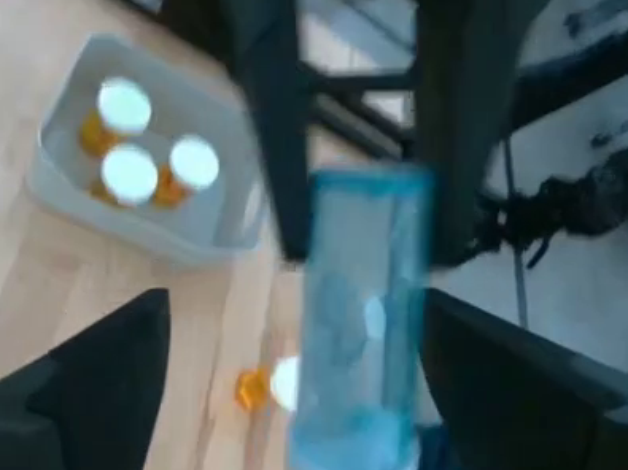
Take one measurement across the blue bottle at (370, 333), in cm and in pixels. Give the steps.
True size ≈ 2.2 cm
Edges: (301, 331), (420, 336)
Size in pixels = √((420 - 301)² + (336 - 331)²) = 119 px
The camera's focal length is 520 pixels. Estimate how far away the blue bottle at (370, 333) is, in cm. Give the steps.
Distance from the camera = focal length × true size / size in pixels = 520 × 2.2 / 119 = 9.6 cm
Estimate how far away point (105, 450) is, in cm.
7.2
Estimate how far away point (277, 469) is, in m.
0.463
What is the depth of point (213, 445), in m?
0.437
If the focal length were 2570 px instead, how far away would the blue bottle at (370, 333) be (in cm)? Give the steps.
Distance from the camera = focal length × true size / size in pixels = 2570 × 2.2 / 119 = 47.5 cm
